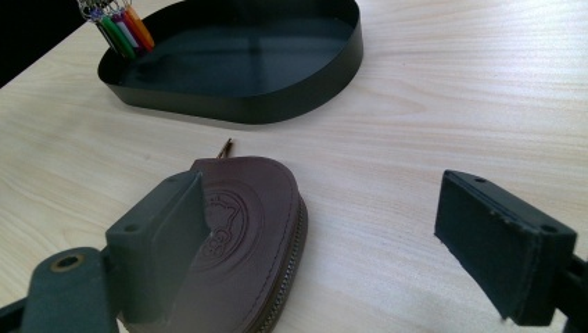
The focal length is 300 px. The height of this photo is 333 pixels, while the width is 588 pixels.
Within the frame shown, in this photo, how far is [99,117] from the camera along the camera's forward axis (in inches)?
12.68

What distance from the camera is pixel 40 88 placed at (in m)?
0.419

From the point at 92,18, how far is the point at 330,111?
10.44 inches

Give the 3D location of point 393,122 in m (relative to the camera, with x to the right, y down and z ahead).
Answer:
(0.068, -0.030, 0.203)

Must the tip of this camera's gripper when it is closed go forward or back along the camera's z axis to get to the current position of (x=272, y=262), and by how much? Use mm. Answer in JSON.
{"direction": "forward", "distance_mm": 29}

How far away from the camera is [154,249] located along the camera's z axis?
6.6 cm

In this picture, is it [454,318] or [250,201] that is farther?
[250,201]

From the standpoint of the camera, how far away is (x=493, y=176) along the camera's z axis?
0.530 feet

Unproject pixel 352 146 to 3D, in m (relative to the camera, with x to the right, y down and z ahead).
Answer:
(0.040, -0.014, 0.201)

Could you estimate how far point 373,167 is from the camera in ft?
0.613

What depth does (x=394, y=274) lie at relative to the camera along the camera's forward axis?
147mm

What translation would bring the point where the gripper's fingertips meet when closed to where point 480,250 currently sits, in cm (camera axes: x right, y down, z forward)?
(4.1, 1.4, -3.3)

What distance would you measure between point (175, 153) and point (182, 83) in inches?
3.79

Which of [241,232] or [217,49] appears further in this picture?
[217,49]

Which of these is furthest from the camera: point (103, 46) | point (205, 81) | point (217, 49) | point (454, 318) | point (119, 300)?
point (103, 46)

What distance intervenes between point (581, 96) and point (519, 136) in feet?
0.149

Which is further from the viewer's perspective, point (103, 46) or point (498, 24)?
point (103, 46)

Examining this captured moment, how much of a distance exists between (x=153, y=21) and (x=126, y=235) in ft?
1.293

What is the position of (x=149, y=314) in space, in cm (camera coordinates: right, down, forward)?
(-3.3, 3.3, 6.8)

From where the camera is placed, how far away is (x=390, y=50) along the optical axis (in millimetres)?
247

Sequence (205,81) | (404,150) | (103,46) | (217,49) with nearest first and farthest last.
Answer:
(404,150)
(205,81)
(217,49)
(103,46)

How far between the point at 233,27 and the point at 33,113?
0.275 metres

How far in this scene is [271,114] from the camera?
228 mm

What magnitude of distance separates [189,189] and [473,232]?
0.262ft

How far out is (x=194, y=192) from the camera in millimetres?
90

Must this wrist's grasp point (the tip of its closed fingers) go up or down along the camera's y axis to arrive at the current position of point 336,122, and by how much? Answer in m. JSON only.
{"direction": "up", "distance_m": 0.040}

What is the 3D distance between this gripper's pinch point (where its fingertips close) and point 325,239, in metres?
0.065
